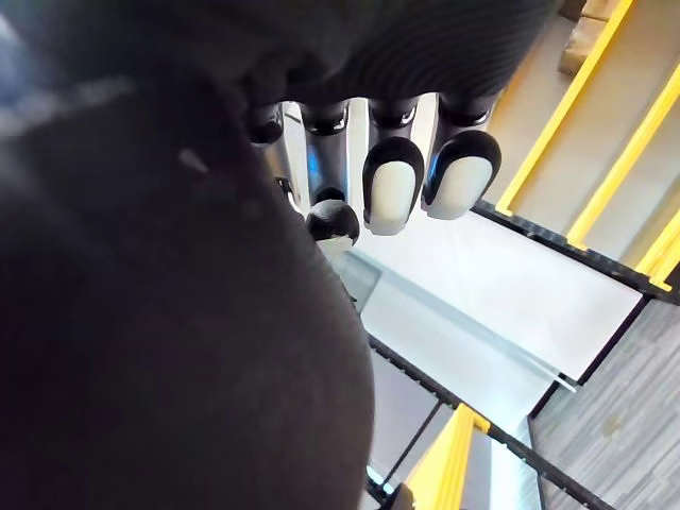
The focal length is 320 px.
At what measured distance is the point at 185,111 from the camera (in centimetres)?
4.5

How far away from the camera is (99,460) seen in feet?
0.109

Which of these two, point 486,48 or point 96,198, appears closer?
point 96,198

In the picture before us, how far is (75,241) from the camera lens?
3.9 cm

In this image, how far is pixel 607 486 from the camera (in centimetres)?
134.4

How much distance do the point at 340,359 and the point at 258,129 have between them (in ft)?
0.324

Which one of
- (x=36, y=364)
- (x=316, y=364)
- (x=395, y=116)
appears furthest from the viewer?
(x=395, y=116)

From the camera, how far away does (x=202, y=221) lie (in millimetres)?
50

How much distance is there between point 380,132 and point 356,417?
0.086 meters

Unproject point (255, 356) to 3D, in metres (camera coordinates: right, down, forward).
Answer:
(-0.012, 0.014, 0.049)

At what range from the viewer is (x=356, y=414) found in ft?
0.194

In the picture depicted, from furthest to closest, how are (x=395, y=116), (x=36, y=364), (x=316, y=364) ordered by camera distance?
1. (x=395, y=116)
2. (x=316, y=364)
3. (x=36, y=364)

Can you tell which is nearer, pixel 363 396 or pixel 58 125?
pixel 58 125

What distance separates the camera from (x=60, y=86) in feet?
0.128

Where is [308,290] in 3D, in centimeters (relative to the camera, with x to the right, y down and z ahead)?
(-0.4, 0.5, 6.0)

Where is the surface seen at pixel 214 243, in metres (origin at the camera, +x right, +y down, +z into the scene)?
(-0.019, -0.003, 0.051)

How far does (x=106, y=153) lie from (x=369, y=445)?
64mm

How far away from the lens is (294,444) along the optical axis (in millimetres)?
50

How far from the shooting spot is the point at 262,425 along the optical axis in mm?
46

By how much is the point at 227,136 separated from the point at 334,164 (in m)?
0.082

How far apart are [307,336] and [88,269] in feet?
0.110

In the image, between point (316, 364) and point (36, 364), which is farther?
point (316, 364)

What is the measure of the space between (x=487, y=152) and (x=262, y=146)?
8.7 cm
